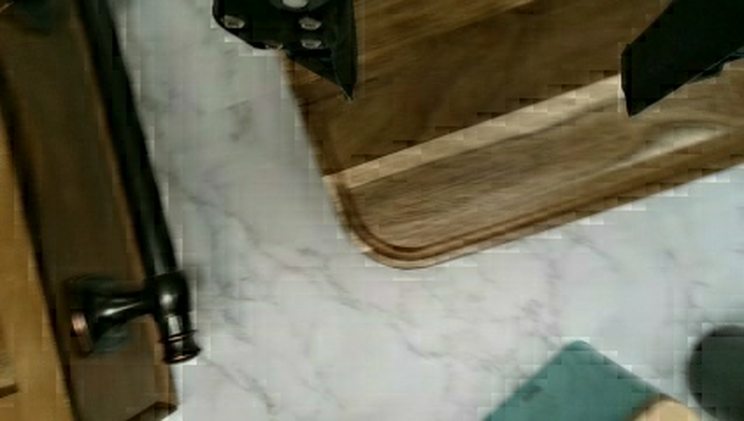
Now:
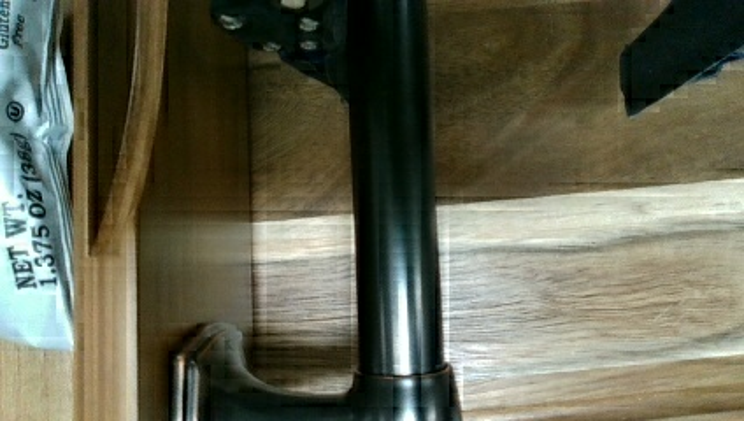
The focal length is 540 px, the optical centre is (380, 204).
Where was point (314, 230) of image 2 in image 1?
[415, 153]
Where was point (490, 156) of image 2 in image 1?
[492, 96]
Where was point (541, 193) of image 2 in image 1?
[521, 108]
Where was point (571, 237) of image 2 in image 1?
[541, 125]
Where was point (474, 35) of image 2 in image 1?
[470, 38]
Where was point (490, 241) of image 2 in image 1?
[501, 137]
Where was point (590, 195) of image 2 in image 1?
[546, 102]
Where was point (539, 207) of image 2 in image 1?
[522, 115]
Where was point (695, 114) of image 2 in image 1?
[590, 49]
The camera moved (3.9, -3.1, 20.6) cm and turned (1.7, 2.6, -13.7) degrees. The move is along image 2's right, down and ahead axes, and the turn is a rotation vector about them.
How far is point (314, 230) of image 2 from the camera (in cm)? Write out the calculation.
Match in image 1: (415, 153)
Lens distortion: small
Corrected for the turn = (415, 153) rotated by (-1.7, -2.6, 13.7) degrees = (400, 176)
Disparity in x = 400 - 314 = 86 px
Pixels from centre = 400 - 380 = 20 px
Depth = (focal length · move right - pixels from centre · move ahead) / disparity = (540 · 3.9 - 20 · 20.6) / 86 = (2106 - 412) / 86 = 1694 / 86 = 19.7 cm
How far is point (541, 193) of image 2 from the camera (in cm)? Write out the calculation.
Match in image 1: (521, 108)
Lens distortion: small
Corrected for the turn = (521, 108) rotated by (-1.7, -2.6, 13.7) degrees = (511, 158)
Disparity in y = 158 - 193 = -35 px
Pixels from centre = 158 - 204 = -46 px
Depth = (focal length · move down - pixels from centre · move ahead) / disparity = (540 · (-3.1) - (-46) · 20.6) / (-35) = (-1674 - (-947.6)) / (-35) = -726.4 / (-35) = 20.8 cm
